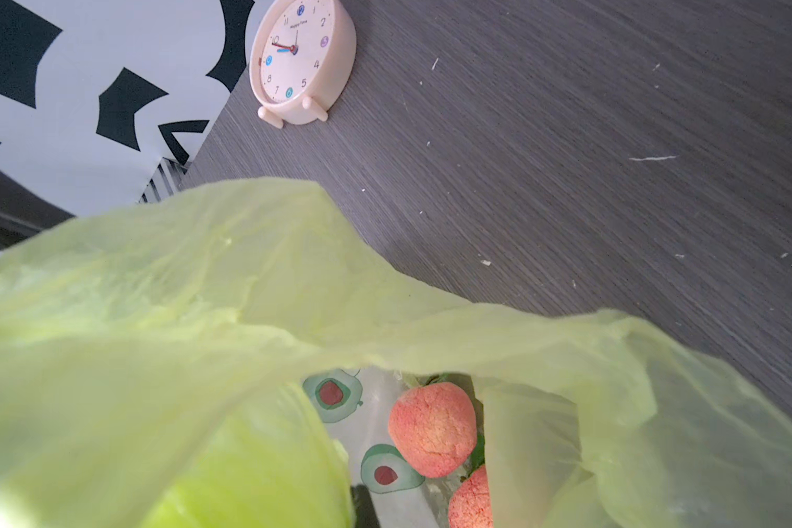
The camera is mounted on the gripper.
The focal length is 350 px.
- How far the fingers are from the clock near (304, 40)? Measure in inches. Number only.
= 16.0
